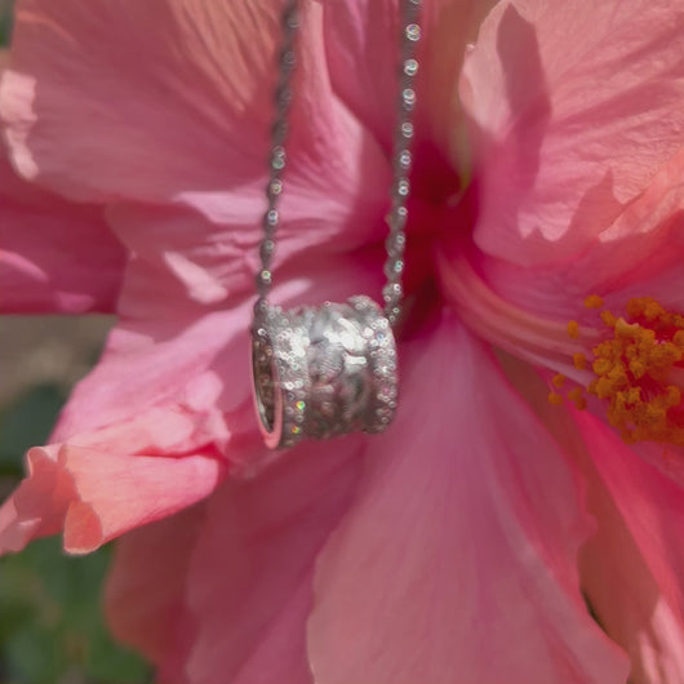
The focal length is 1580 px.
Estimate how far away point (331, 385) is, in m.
0.145
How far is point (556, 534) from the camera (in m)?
0.152
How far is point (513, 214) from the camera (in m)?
0.147
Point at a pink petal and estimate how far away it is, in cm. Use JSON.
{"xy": [189, 362], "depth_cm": 15.5}
